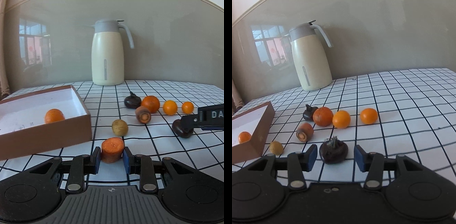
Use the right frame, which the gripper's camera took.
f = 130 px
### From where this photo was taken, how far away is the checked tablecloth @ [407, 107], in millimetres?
265 mm

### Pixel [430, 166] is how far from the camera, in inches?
5.3 in

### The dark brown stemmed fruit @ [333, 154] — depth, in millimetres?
172 mm

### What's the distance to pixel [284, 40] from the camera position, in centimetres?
50.1 cm

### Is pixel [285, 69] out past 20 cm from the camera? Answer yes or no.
yes

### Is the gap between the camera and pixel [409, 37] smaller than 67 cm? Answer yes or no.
yes

